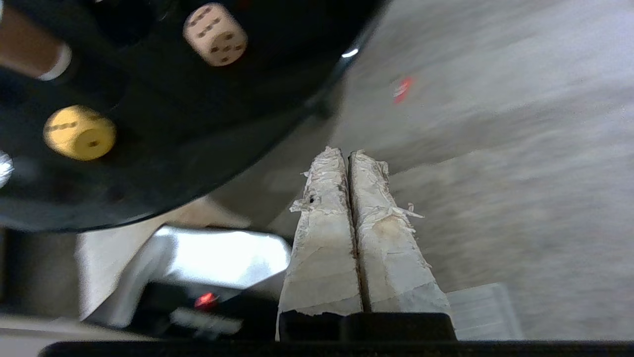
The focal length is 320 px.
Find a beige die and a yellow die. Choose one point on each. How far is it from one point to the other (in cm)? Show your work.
Beige die: pixel (215, 33), depth ≈ 34.9 cm
Yellow die: pixel (79, 132), depth ≈ 37.6 cm
Difference in the image plane ≈ 20.0 cm
Depth difference = 37.6 − 34.9 = 2.7 cm
Total distance = √(difference in the image plane² + depth difference²) = √(20.0² + 2.7²) = 20.2 cm
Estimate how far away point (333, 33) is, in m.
0.37
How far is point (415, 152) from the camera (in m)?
0.74
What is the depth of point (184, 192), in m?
0.38
